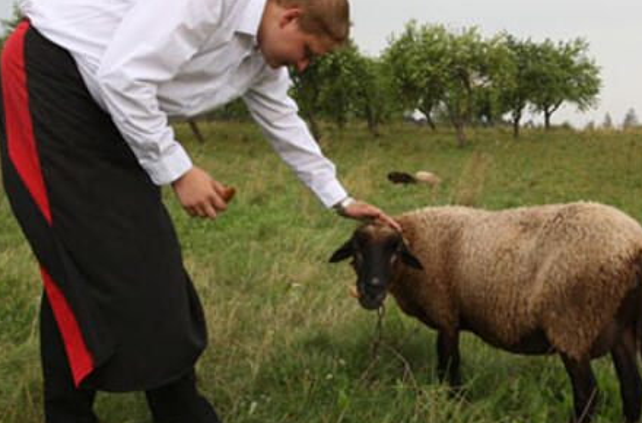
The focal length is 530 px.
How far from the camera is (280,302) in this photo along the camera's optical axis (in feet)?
15.3

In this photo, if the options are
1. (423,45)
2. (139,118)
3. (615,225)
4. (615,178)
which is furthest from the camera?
(423,45)

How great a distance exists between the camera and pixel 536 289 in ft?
9.35

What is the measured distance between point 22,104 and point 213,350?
208 centimetres

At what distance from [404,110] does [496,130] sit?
7571mm

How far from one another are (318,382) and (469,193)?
762 centimetres

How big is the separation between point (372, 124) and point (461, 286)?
1455 inches

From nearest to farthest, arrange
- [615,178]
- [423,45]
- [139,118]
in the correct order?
[139,118], [615,178], [423,45]

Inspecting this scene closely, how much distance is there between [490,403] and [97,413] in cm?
204

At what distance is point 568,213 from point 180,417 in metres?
2.27

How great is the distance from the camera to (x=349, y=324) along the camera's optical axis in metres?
4.02

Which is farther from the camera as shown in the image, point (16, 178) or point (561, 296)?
point (561, 296)

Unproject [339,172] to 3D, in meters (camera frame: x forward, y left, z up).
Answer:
(17.19, -0.62, 1.25)

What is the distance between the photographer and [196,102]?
223 centimetres

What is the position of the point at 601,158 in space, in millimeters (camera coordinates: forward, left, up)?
(18957, -10512, 1997)

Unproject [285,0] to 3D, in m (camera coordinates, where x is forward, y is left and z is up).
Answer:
(2.14, 0.14, 0.84)

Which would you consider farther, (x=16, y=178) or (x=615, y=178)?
(x=615, y=178)

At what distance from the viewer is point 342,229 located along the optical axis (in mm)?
7920

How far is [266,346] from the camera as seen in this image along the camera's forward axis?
3.54 m

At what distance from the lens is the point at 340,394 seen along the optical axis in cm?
272

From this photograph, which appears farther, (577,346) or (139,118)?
(577,346)

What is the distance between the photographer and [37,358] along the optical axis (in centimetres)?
350

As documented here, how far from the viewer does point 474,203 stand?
379 inches
